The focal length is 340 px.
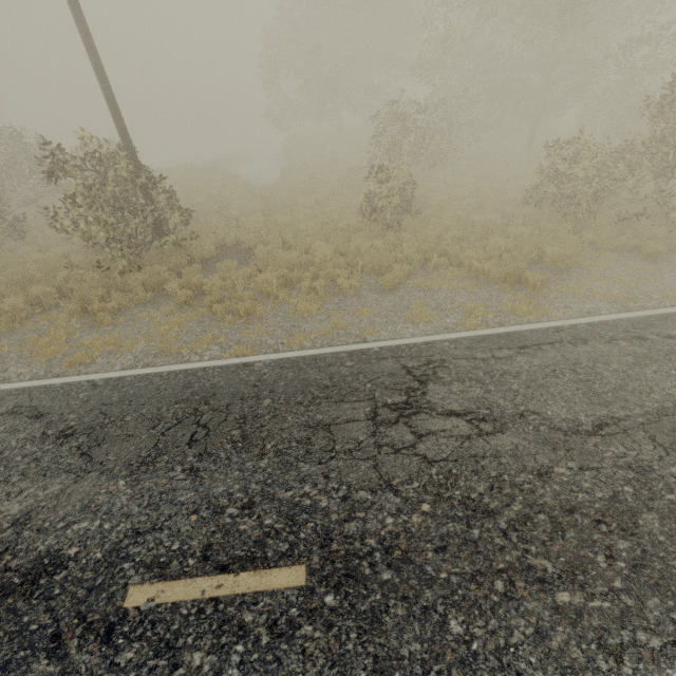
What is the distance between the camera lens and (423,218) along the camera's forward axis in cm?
1109

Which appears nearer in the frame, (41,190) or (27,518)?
(27,518)

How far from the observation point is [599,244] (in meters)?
8.90

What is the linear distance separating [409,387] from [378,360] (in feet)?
2.70

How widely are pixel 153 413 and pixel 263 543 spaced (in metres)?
2.88

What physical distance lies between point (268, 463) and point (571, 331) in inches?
226

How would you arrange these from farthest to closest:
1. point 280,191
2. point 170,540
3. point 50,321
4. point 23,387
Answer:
1. point 280,191
2. point 50,321
3. point 23,387
4. point 170,540

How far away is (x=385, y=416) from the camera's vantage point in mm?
4863

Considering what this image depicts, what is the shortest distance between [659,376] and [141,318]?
10061mm

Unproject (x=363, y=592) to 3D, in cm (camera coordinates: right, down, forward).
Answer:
(24, 240, 320)

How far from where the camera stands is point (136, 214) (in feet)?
29.6

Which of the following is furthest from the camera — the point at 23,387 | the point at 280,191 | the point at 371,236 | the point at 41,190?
the point at 41,190

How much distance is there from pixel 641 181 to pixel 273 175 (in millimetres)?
18018

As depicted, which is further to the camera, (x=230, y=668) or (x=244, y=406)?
(x=244, y=406)

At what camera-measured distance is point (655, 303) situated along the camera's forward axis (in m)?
6.86

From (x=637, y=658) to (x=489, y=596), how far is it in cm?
110

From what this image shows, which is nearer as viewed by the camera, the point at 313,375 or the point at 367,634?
the point at 367,634

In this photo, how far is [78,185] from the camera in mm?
9078

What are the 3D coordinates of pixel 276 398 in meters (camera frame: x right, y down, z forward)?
(-0.98, 0.96, 5.35)

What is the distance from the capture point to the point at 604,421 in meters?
4.48

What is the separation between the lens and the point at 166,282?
9.59 metres

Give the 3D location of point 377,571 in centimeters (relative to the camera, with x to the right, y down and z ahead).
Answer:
(39, 229, 331)

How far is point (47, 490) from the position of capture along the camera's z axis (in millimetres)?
4332
